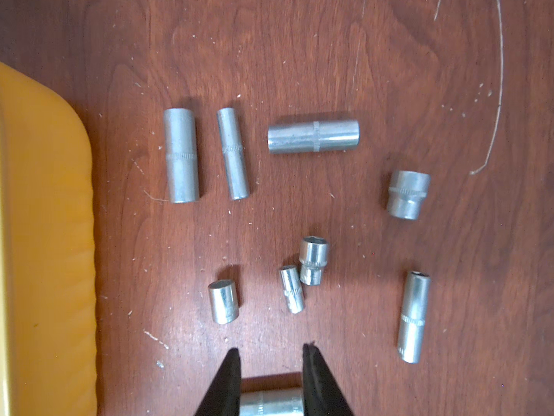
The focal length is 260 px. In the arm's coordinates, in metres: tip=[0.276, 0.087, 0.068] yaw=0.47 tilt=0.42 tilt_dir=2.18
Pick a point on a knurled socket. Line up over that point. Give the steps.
Knurled socket: at (315, 246)
Spot straight below the gripper: (285, 308)
Error right in the image: about 0.015 m
Error up in the image: about 0.035 m
Image right, in the arm's axes = (cos(yaw), sin(yaw)) = (cos(0.47), sin(0.47)) = (0.892, 0.453)
Image up, in the arm's axes = (-sin(yaw), cos(yaw)) = (-0.453, 0.892)
Move = error right * image right + error up * image up = 0.015 * (0.892, 0.453) + 0.035 * (-0.453, 0.892) = (-0.002, 0.038) m
New position = tip + move = (0.276, 0.087) + (-0.002, 0.038) = (0.274, 0.125) m
Distance to move = sqrt((-0.002)^2 + 0.038^2) = 0.038 m
Lined up already (within 0.02 m)? 0.038 >= 0.02, so no
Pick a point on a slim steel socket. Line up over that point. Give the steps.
Slim steel socket: at (181, 156)
Spot straight below the gripper: (285, 308)
Error right in the image: about -0.056 m
Error up in the image: about 0.079 m
Image right, in the arm's axes = (cos(yaw), sin(yaw)) = (cos(0.47), sin(0.47)) = (0.892, 0.453)
Image up, in the arm's axes = (-sin(yaw), cos(yaw)) = (-0.453, 0.892)
Move = error right * image right + error up * image up = -0.056 * (0.892, 0.453) + 0.079 * (-0.453, 0.892) = (-0.086, 0.045) m
New position = tip + move = (0.276, 0.087) + (-0.086, 0.045) = (0.190, 0.132) m
Distance to move = sqrt((-0.086)^2 + 0.045^2) = 0.097 m
Lined up already (within 0.02 m)? 0.097 >= 0.02, so no
